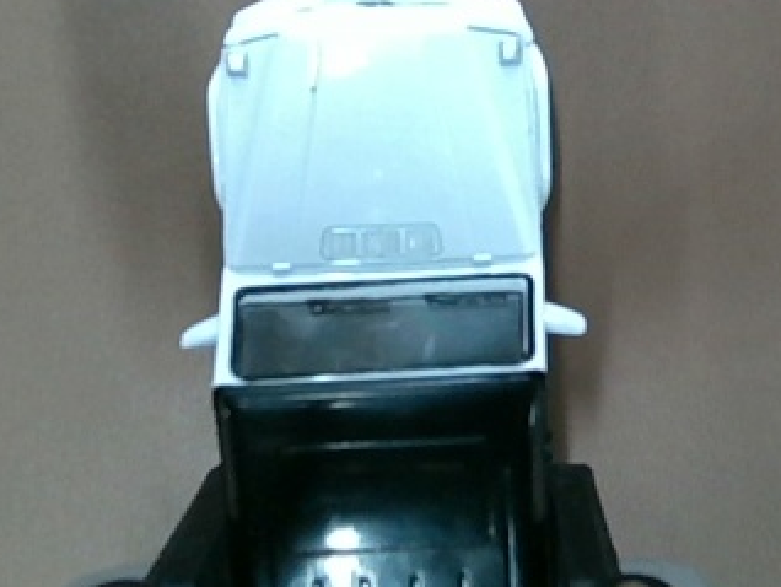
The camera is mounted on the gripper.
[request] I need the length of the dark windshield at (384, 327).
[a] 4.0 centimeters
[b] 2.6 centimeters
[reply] [a] 4.0 centimeters
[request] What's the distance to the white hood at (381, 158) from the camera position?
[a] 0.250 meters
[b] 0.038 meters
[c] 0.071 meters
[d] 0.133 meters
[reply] [d] 0.133 meters
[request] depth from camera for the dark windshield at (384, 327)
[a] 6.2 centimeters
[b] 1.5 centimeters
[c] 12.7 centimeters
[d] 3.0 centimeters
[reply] [c] 12.7 centimeters
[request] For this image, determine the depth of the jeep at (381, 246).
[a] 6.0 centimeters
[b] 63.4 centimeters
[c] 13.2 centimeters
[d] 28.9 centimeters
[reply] [c] 13.2 centimeters
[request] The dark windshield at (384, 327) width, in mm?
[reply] 12 millimeters.
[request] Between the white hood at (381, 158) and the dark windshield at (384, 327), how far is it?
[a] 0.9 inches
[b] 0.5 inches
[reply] [a] 0.9 inches
